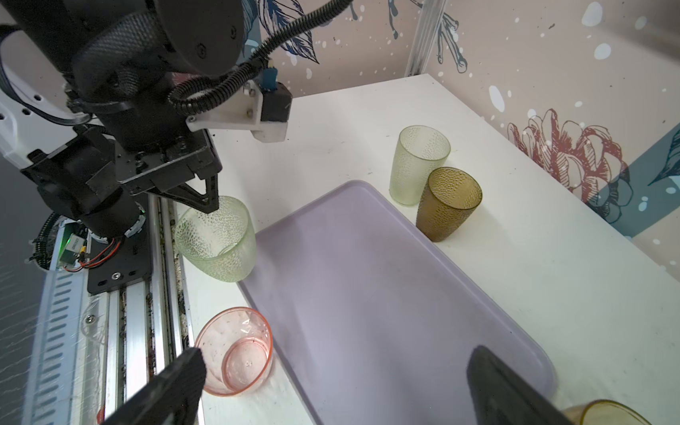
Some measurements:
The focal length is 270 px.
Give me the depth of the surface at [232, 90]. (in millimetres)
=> about 191 millimetres
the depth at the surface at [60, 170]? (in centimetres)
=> about 28.2 centimetres
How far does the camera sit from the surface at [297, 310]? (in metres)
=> about 0.359 metres
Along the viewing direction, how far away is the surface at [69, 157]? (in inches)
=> about 11.3 inches
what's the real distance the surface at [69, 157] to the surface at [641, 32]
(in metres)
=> about 0.804 metres
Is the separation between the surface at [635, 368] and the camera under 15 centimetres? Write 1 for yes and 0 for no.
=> 0
